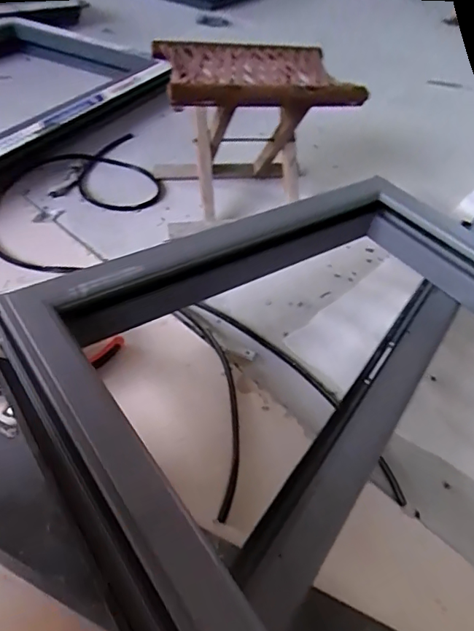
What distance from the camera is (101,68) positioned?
144.2cm

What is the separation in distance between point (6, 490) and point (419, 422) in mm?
496

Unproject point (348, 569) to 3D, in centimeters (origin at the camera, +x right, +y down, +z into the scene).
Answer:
(11.4, 25.9, 51.0)

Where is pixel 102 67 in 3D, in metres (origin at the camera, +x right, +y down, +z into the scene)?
(-0.388, -0.716, 1.446)

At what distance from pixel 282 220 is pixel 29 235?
498 millimetres

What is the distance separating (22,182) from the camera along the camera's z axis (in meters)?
0.977

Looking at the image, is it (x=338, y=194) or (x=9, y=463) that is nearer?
(x=9, y=463)

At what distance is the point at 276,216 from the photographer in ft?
1.988

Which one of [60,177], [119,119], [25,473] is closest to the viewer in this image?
[25,473]

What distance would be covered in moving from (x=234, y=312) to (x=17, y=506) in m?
0.427

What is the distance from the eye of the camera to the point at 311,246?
659mm

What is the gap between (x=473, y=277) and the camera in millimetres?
643

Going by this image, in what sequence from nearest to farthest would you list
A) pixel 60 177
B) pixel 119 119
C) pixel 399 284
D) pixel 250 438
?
pixel 250 438 → pixel 399 284 → pixel 60 177 → pixel 119 119

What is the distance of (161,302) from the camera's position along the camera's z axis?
0.546 meters

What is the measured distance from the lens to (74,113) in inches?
42.16

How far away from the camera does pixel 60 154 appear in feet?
3.407

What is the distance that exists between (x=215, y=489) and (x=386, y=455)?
0.218m

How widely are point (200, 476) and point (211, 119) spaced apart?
1.977 feet

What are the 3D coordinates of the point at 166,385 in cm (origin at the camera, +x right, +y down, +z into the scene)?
(-9.2, 9.1, 65.4)

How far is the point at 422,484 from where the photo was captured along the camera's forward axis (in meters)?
0.598

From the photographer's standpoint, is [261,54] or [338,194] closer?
[338,194]

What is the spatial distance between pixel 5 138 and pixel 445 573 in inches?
38.59
